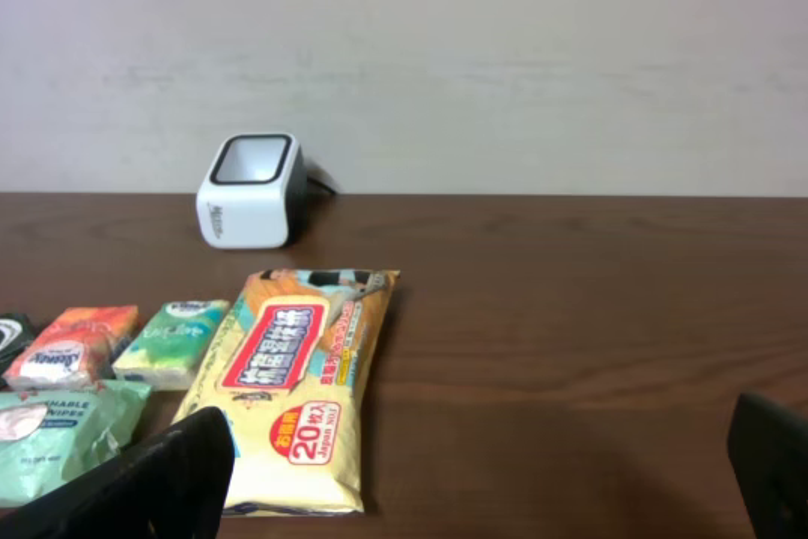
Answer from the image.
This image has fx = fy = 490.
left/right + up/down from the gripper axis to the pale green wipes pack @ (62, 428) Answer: 218 millimetres to the left; 113 millimetres down
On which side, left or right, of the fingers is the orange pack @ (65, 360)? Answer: left
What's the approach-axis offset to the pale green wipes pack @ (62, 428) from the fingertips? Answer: 125 millimetres
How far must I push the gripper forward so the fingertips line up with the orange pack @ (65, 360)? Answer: 188 millimetres
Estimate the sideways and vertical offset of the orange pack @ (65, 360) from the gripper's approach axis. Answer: 266 millimetres to the left; 114 millimetres down
